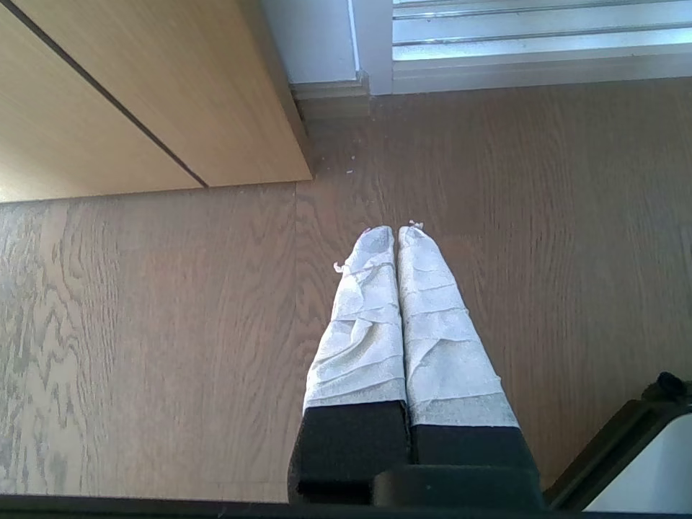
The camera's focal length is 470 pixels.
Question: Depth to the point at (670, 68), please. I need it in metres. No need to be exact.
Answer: Looks like 0.66 m.

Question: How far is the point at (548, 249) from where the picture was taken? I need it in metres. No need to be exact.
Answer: The camera is 0.64 m from the point at (548, 249).

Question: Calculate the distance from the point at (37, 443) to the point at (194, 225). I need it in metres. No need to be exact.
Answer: It comes to 0.37 m.

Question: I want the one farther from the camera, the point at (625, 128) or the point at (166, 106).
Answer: Farther: the point at (625, 128)

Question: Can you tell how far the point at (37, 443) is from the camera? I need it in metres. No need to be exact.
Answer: Somewhere near 0.64 m.

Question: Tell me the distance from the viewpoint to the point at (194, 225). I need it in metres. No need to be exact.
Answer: Somewhere near 0.68 m.

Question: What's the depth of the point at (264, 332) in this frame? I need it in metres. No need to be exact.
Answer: I'd say 0.65 m.

